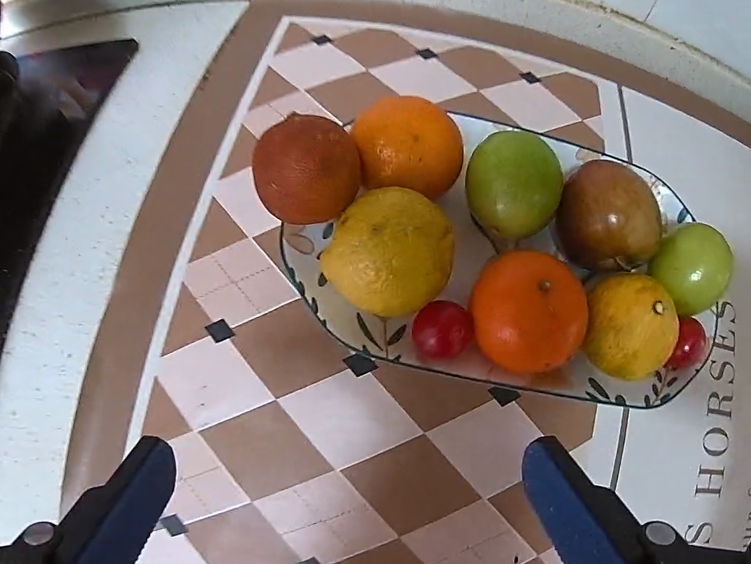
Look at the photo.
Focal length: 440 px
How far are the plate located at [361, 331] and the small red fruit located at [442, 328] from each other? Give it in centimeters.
4.3 centimeters
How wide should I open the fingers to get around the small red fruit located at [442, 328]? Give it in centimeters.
3.0 centimeters
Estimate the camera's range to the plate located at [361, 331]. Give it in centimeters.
22.7 centimeters
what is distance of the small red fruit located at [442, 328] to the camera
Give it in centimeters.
20.6 centimeters
